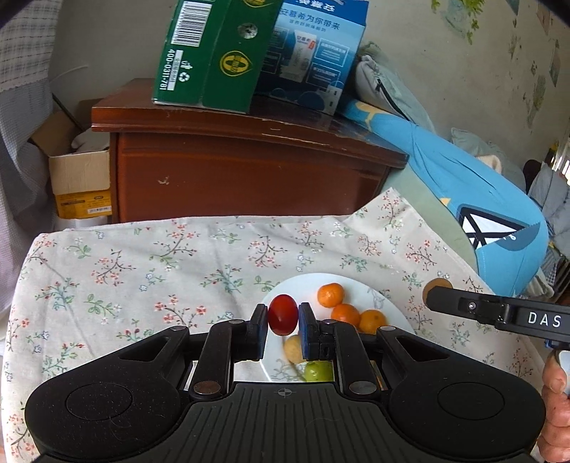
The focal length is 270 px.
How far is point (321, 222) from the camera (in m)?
0.456
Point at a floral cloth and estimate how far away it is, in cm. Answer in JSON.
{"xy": [160, 263], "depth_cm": 29.2}
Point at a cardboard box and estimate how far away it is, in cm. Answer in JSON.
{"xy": [80, 185], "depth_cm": 35.1}
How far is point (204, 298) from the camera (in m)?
0.277
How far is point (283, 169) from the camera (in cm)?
37.0
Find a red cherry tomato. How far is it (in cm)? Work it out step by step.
Pixel: (283, 315)
Edge pixels: (283, 294), (283, 336)
Size in the image = 336 - 294 = 42 px
True size ~ 2.3 cm
Distance = focal length * true size / size in the image = 270 * 2.3 / 42 = 14.8 cm
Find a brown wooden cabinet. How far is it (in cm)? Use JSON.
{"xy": [249, 171], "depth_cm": 35.0}
